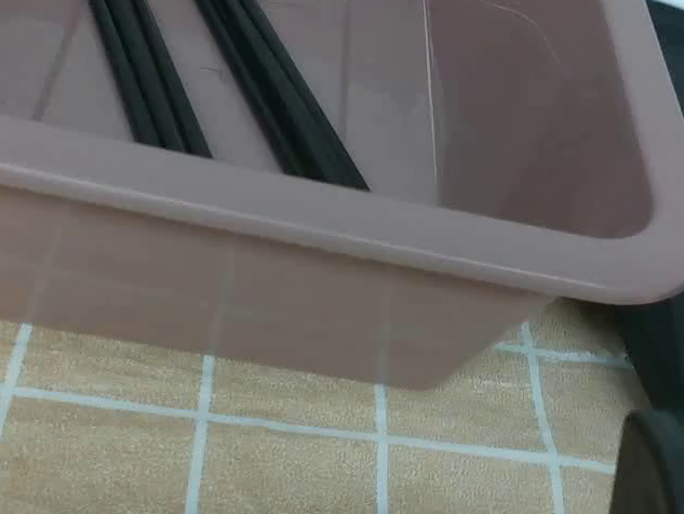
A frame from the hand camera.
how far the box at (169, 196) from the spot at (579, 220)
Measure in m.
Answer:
0.11 meters
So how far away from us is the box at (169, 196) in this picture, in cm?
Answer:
17 centimeters
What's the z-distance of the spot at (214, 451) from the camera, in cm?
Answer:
23 centimeters
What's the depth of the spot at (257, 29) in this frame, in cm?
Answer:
35 centimeters
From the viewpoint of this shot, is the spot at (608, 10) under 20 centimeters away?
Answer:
no
